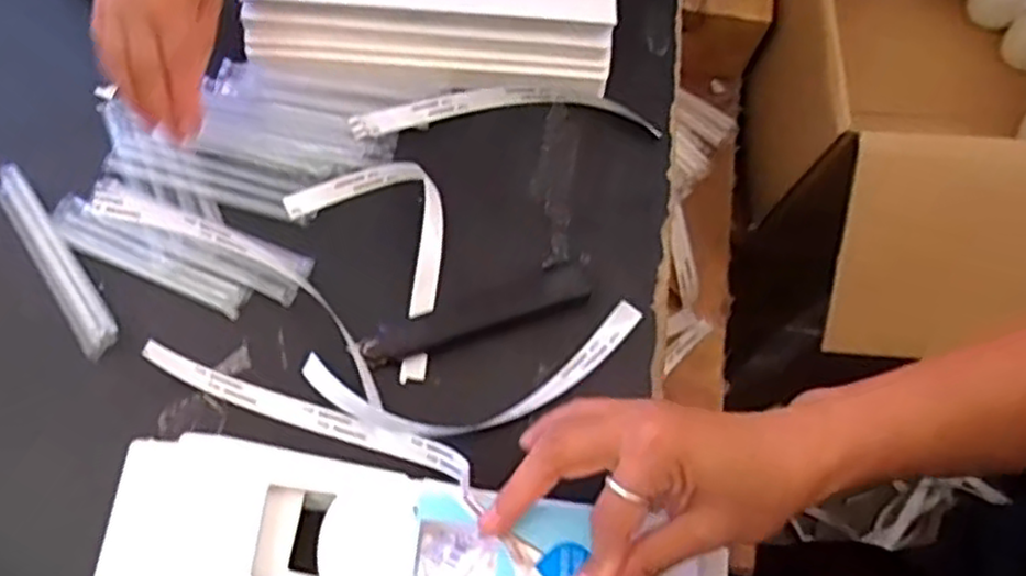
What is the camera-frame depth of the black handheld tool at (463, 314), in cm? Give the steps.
Edges: (362, 352), (589, 277)
Actual span across the line of sight: about 15.5 cm
Apparent span = sqrt((589 - 362)^2 + (352 - 277)^2) = 239 px
Focal length: about 800 px
Depth = focal length * actual span / apparent span = 800 * 15.5 / 239 = 51.9 cm
